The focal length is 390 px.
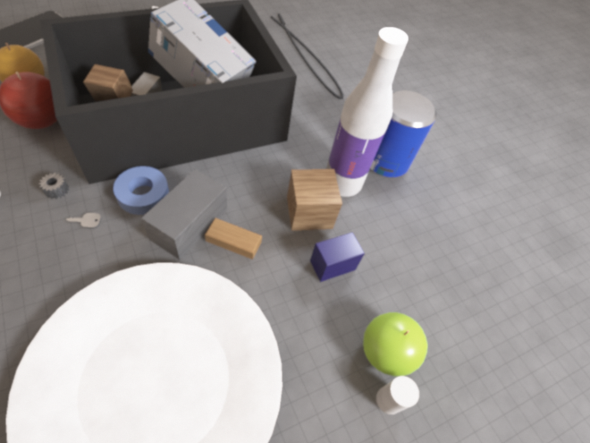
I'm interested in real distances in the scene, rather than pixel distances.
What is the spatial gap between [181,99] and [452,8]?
772 millimetres

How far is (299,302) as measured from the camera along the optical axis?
48.3 cm

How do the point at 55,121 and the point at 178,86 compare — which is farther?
the point at 178,86

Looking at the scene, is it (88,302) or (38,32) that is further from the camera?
(38,32)

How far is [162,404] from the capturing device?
396 millimetres

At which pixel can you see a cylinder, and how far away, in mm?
(397,396), 387 mm

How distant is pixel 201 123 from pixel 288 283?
24.6cm

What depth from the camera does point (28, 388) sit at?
1.235 feet

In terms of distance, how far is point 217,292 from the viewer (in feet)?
1.509

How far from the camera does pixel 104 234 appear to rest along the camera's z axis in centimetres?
50.2

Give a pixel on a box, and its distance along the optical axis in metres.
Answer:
(195, 46), 0.517 metres

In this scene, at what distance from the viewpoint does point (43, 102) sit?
54.6 cm

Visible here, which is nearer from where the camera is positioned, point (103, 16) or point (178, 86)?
point (103, 16)

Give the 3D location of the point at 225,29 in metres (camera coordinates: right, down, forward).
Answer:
(-0.112, -0.311, 0.647)

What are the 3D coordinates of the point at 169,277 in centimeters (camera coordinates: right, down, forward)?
(-14.9, 6.7, 46.2)

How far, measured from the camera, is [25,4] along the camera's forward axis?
2.488 feet

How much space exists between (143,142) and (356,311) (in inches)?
13.93

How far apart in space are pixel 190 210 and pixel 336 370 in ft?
0.837

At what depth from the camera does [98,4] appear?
0.787 meters

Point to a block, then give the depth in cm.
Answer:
(185, 213), 47.7 cm
